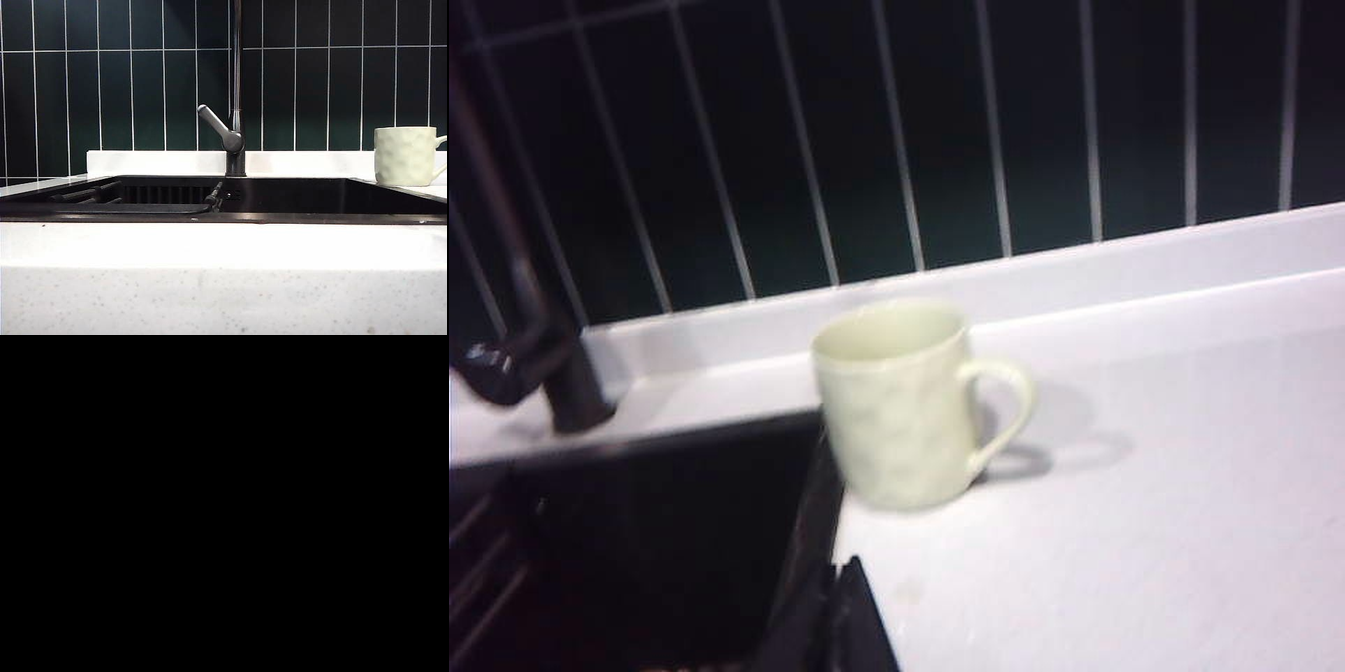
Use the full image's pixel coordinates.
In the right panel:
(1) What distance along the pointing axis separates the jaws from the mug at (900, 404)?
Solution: approx. 18.9 cm
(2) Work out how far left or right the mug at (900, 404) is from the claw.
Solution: 0.3 cm to the right
